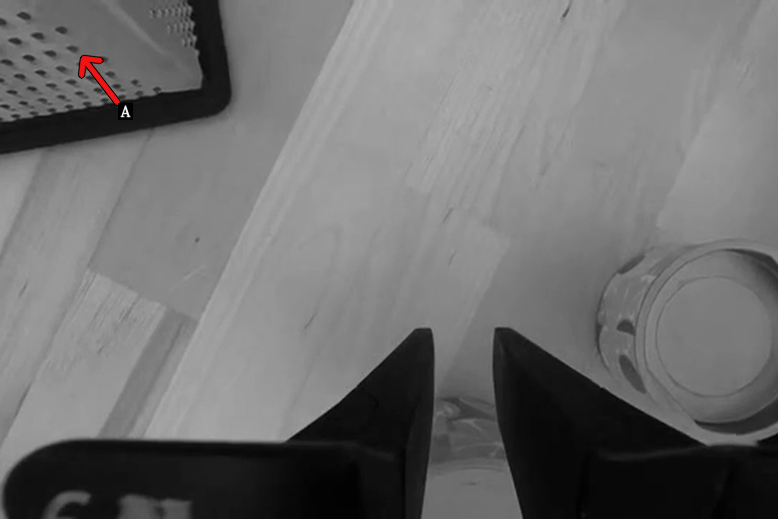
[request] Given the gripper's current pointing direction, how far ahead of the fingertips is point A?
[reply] 48 millimetres
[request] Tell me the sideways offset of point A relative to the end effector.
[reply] 106 millimetres left
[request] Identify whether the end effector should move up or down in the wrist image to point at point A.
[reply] up
